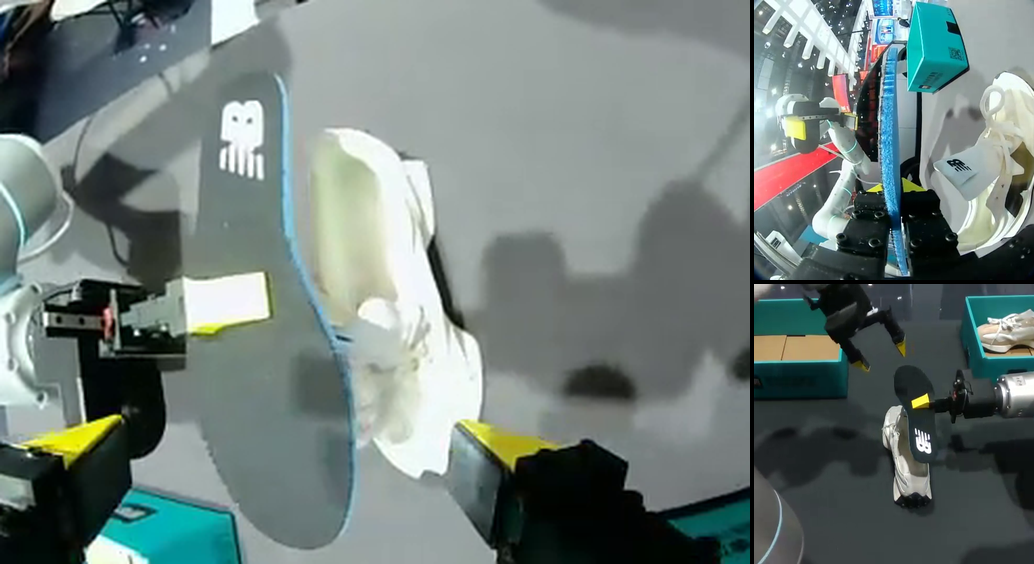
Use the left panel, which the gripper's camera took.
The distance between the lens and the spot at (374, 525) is 0.394 metres.
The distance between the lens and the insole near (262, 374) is 0.199 metres.
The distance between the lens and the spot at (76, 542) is 0.064 metres.
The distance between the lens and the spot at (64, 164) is 0.630 metres.
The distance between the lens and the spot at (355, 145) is 0.320 metres.
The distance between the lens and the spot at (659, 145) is 0.334 metres.
